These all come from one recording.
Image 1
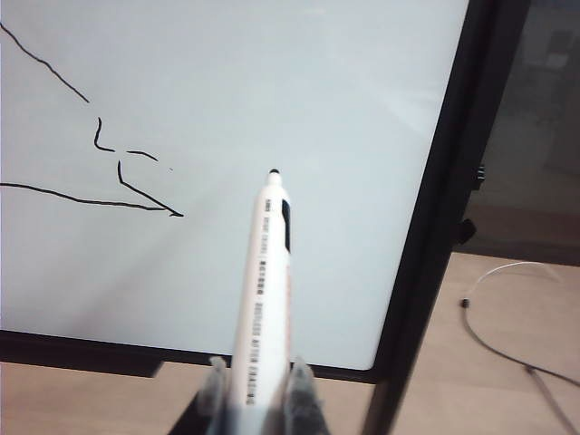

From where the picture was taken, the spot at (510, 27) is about 10.5 inches away.
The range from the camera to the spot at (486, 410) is 46.4 inches.
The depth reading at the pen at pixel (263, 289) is 4.6 inches.
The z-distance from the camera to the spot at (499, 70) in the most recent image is 11.2 inches.
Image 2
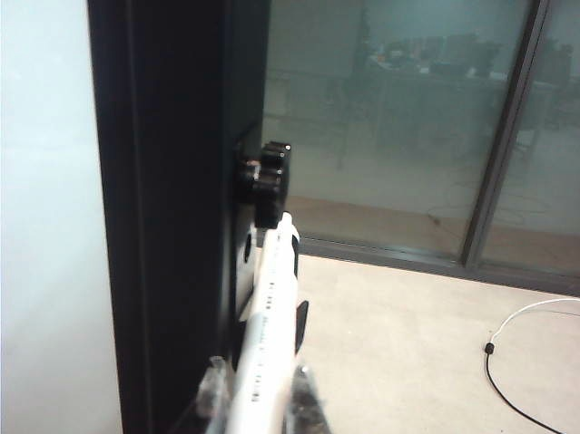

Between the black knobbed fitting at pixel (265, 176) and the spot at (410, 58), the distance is 63.2 inches.
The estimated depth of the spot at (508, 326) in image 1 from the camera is 65.0 inches.
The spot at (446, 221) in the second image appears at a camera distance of 71.2 inches.
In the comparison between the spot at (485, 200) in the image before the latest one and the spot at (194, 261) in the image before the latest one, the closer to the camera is the spot at (194, 261) in the image before the latest one.
